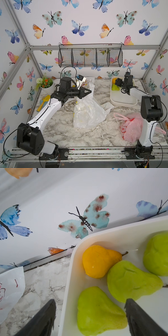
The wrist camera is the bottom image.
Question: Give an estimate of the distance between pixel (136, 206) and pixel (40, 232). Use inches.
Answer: 10.6 in

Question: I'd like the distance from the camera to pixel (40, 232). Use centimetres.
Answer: 27.7 cm

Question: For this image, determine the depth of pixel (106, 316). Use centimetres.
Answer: 13.7 cm

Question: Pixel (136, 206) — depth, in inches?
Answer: 9.0 in

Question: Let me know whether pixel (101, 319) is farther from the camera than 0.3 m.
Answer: no

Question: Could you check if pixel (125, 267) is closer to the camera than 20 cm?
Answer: yes

